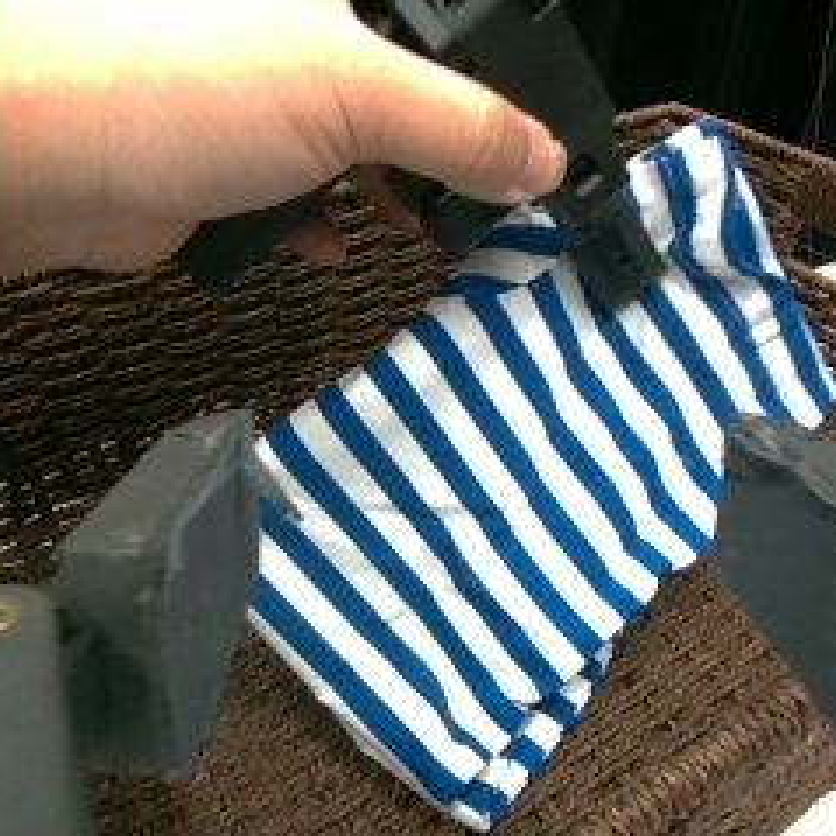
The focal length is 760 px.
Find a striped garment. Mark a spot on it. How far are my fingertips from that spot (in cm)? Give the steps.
Where the fingertips would meet: at (485, 459), depth ≈ 11.2 cm
Striped garment: at (494, 470), depth ≈ 23.0 cm
Ahead = object depth - fingertip depth = 23.0 - 11.2 = 11.8 cm
Right of the fingertips ≈ 1.2 cm
Down from the fingertips ≈ 1.0 cm
Total distance = √(ahead² + right² + down²) = √(11.8² + 1.2² + 1.0²) = 11.9 cm
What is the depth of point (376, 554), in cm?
22.2
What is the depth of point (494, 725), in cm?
22.7
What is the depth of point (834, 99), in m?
1.433
